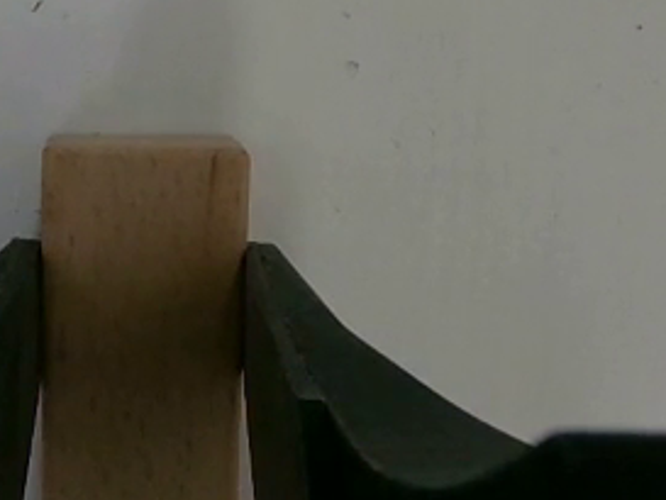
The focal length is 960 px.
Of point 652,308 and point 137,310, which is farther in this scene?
point 652,308

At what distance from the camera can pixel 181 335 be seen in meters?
0.141

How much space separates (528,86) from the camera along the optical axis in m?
0.160

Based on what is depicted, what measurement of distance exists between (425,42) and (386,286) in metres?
0.040

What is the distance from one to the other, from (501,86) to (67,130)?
0.230 ft

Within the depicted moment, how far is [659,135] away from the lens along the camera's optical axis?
168 mm

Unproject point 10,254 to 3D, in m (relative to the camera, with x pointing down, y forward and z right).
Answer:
(0.001, 0.131, -0.045)

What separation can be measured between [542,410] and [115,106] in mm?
91

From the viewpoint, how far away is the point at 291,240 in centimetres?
15.7

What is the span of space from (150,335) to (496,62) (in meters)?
0.070

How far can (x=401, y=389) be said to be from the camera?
0.306 feet

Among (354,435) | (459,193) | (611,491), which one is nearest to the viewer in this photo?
(611,491)

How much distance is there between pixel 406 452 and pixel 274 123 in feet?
0.279

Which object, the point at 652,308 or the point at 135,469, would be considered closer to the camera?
the point at 135,469

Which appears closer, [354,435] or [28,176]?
[354,435]

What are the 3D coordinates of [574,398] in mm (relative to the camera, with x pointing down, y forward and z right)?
(25, 178, 41)

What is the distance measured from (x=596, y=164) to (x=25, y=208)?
9.4 centimetres

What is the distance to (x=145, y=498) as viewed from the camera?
146 mm

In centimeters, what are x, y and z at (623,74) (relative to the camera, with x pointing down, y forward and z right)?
(-2.9, 16.4, 4.7)

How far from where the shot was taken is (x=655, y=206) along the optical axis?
0.172 metres

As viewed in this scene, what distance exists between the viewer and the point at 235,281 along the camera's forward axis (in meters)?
0.141

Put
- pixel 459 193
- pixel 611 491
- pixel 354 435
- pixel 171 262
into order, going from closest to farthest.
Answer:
1. pixel 611 491
2. pixel 354 435
3. pixel 171 262
4. pixel 459 193

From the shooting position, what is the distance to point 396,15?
5.96 inches
